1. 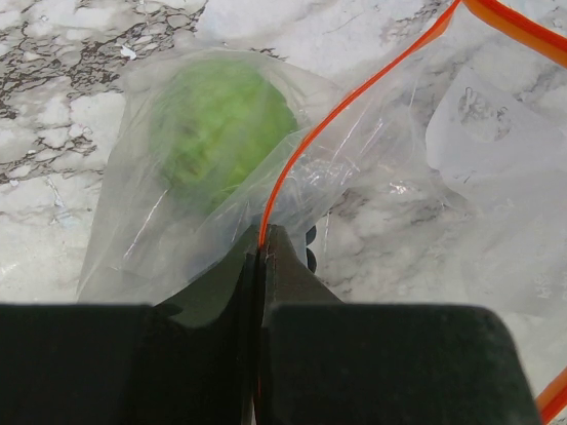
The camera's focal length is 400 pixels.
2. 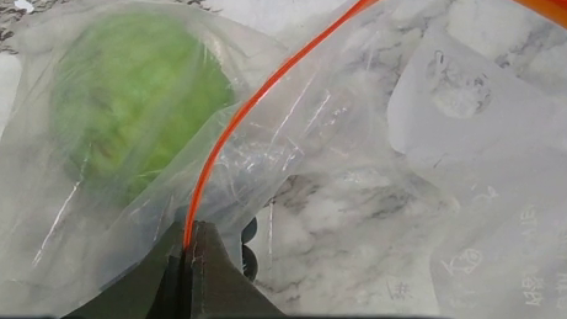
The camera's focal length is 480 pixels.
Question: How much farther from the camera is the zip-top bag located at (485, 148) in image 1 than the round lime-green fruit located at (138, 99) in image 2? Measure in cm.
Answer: 8.2

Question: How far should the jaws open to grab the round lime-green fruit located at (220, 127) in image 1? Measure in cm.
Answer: 8.0

